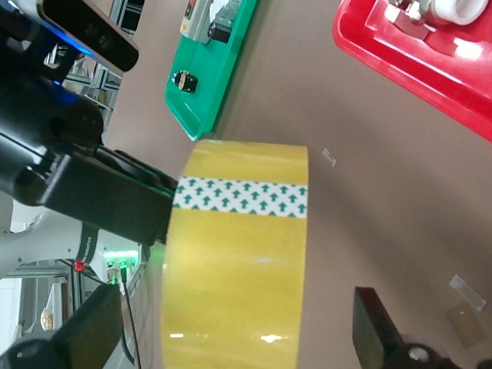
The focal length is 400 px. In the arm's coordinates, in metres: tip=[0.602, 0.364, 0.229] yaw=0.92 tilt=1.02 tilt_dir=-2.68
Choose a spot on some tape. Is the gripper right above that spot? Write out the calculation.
Tape: at (234, 263)
Where the gripper would land: (241, 295)
Error right in the image ≈ 0.022 m
Error up in the image ≈ 0.013 m
Image right, in the arm's axes = (cos(yaw), sin(yaw)) = (cos(0.92), sin(0.92)) = (0.606, 0.796)
Image up, in the arm's axes = (-sin(yaw), cos(yaw)) = (-0.796, 0.606)
Move = error right · image right + error up · image up = 0.022 · (0.606, 0.796) + 0.013 · (-0.796, 0.606) = (0.003, 0.025) m
New position = tip + move = (0.602, 0.364) + (0.003, 0.025) = (0.605, 0.389) m
Length of the move = √(0.003² + 0.025²) = 0.025 m
Lined up (within 0.02 m)? 0.025 ≥ 0.02, so no
